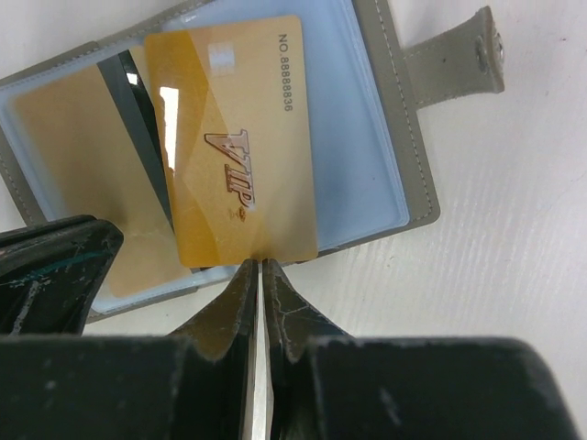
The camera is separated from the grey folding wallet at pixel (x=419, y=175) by 6.1 in.
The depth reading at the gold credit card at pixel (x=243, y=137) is 5.5 in.
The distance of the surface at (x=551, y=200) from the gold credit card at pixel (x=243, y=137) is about 4.7 in.
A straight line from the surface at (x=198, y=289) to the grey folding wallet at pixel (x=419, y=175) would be 4.0 in long.
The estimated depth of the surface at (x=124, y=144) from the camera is 5.7 in.
